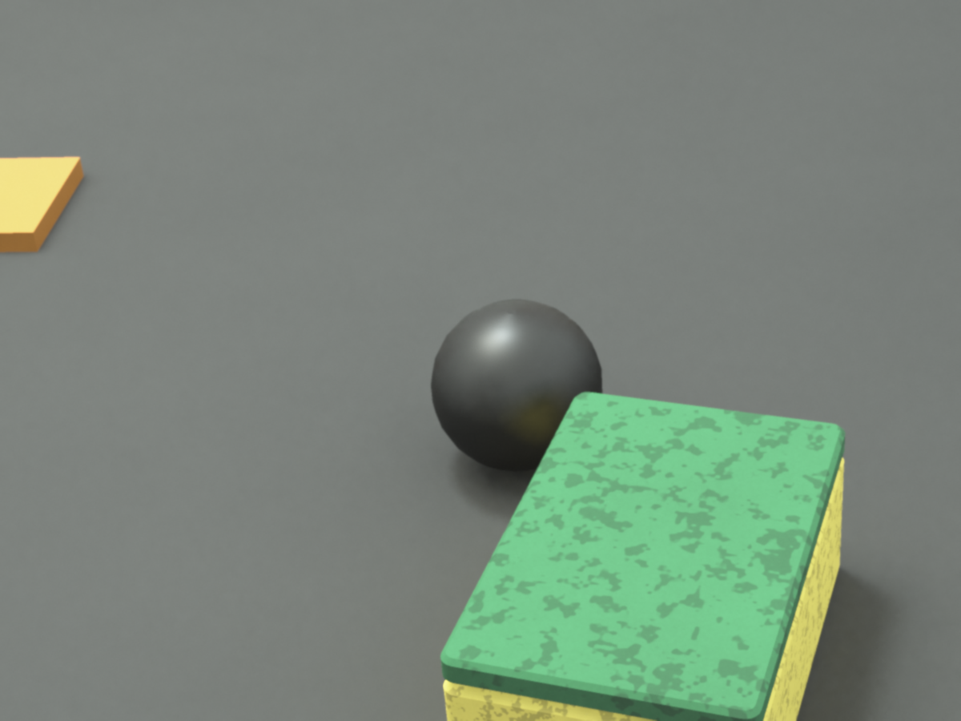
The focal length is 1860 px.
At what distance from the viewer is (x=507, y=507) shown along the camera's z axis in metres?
0.426

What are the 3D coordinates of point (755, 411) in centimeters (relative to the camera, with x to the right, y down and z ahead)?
(6.7, 1.2, 45.1)

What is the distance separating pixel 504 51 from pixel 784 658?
1.158 feet

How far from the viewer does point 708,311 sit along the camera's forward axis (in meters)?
0.492

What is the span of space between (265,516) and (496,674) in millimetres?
117

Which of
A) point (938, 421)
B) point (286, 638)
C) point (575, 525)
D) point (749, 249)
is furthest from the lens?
point (749, 249)

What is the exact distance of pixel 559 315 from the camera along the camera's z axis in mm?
425

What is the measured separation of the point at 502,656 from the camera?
32.8cm

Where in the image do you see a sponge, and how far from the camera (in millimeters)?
(657, 571), 345 millimeters

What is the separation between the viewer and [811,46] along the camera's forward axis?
631mm

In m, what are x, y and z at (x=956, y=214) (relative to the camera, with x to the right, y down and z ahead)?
(0.134, -0.041, 0.526)

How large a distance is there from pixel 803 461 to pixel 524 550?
0.061 m

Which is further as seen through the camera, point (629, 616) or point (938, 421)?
point (938, 421)

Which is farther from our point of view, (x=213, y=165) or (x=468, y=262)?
(x=213, y=165)

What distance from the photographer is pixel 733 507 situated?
35.9cm

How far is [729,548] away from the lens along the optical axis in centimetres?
34.9

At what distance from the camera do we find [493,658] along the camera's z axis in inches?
12.91

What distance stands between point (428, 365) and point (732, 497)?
135 mm
